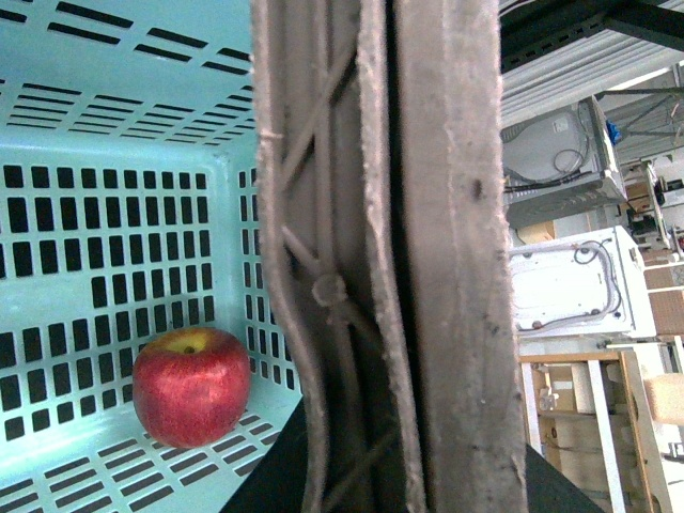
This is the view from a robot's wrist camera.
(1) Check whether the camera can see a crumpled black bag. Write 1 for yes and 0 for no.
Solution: 0
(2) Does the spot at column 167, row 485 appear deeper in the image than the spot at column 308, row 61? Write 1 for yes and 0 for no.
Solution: 1
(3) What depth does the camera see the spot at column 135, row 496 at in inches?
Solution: 10.0 in
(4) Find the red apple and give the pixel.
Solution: column 191, row 384
